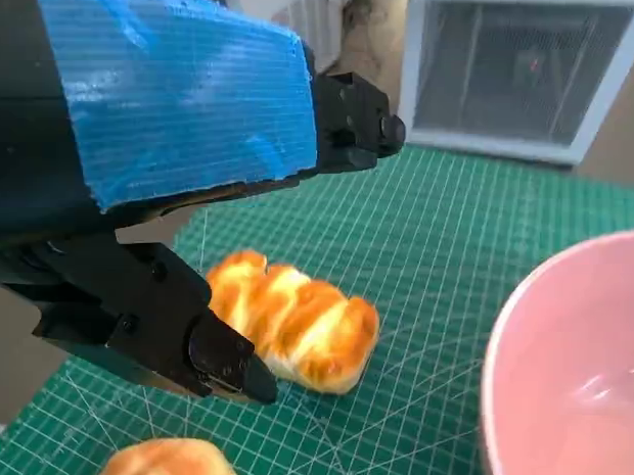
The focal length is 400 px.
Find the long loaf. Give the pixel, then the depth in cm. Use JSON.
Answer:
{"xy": [295, 320], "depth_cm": 22.1}

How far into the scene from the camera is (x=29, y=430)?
23.2cm

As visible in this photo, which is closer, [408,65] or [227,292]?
[227,292]

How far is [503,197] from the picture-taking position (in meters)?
0.332

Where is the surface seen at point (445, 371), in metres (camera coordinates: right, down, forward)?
(0.077, 0.080, 0.237)

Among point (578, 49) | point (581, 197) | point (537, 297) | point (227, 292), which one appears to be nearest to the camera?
point (537, 297)

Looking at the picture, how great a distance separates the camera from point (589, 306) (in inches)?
7.40

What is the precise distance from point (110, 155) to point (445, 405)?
22.5cm

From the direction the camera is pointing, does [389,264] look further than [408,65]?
No

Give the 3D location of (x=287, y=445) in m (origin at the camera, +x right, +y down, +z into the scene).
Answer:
(-0.016, 0.114, 0.217)

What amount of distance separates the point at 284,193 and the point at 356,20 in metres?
2.319

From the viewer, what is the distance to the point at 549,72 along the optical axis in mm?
1086

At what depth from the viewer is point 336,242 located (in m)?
0.311

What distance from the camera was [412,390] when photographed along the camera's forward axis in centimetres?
23.1

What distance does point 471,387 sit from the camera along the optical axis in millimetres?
230

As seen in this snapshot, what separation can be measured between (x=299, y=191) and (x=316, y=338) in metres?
0.170

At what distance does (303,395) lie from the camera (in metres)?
0.234

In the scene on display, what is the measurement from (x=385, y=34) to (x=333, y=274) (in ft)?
7.282
